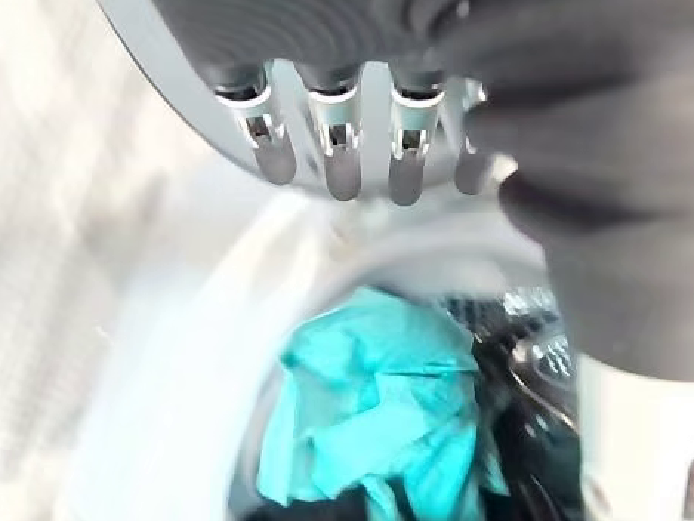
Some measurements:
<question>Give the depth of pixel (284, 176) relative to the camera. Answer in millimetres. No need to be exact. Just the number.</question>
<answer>188</answer>
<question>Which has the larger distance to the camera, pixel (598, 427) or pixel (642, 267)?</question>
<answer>pixel (598, 427)</answer>
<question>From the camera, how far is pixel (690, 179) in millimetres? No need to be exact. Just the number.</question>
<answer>44</answer>
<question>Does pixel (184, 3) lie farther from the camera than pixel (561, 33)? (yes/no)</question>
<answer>yes</answer>
